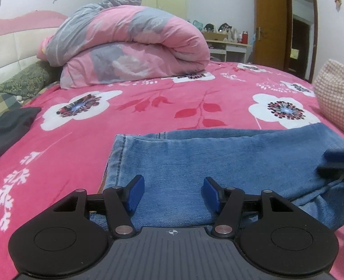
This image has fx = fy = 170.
### Give the depth of the folded jeans near (218, 155) relative to the camera.
(A) 15 in
(B) 8 in
(C) 31 in
(D) 64 in
(B)

### In this image, which is closer: the surface at (159, 36) or the surface at (287, 21)?
(A) the surface at (159, 36)
(B) the surface at (287, 21)
(A)

### How far from the camera would you say the surface at (201, 188) is?
(A) 29 in
(B) 3 in
(C) 13 in
(D) 6 in
(D)

### the camera and the surface at (242, 14) less than 40 in apart?
(A) No
(B) Yes
(A)

### Can you tell how far the surface at (211, 215) is from the camera? Measure in inches. Roughly is fine.
5 in

